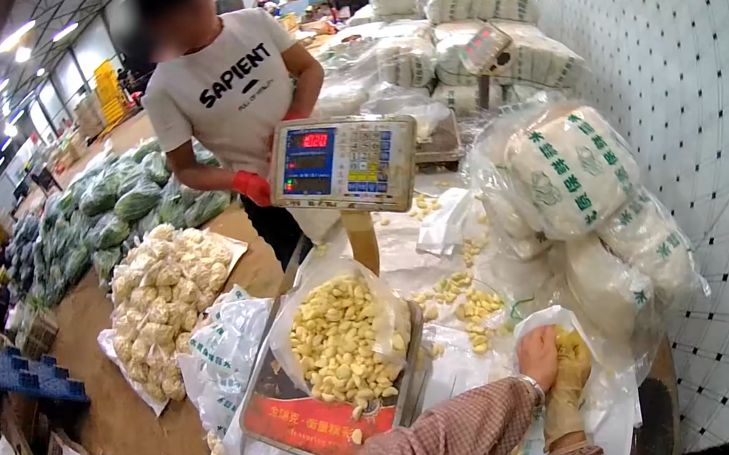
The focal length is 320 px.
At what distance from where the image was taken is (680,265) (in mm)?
371

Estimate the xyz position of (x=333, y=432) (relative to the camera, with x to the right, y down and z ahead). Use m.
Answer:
(-0.060, 0.336, 0.456)

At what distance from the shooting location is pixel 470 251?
76.7cm

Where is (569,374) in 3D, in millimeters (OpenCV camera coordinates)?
(278, 197, 340)

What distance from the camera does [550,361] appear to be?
0.354 meters

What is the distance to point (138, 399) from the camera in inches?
53.66

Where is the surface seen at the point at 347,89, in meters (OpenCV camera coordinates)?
(-0.083, -0.583, 1.272)

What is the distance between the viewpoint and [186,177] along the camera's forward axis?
2.560 ft

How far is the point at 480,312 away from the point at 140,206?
250.7 cm

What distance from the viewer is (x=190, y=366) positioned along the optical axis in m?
0.915

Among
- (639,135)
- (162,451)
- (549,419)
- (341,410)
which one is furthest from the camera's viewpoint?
(162,451)

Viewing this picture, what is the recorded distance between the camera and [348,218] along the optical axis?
614 millimetres

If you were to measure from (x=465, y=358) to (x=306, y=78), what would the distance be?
80.5 cm

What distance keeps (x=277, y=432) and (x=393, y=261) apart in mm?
477

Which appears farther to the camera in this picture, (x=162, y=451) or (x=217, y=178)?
(x=162, y=451)

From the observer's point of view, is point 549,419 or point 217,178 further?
point 217,178

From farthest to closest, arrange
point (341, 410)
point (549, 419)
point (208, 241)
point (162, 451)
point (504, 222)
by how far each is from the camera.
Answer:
point (208, 241)
point (162, 451)
point (504, 222)
point (341, 410)
point (549, 419)

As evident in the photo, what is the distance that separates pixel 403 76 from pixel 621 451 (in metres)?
1.393

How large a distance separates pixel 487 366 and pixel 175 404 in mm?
1641

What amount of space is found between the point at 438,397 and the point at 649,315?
1.468ft

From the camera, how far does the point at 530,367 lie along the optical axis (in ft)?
1.177

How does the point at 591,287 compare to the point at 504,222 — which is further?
the point at 504,222

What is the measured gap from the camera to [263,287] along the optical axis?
1.852 metres
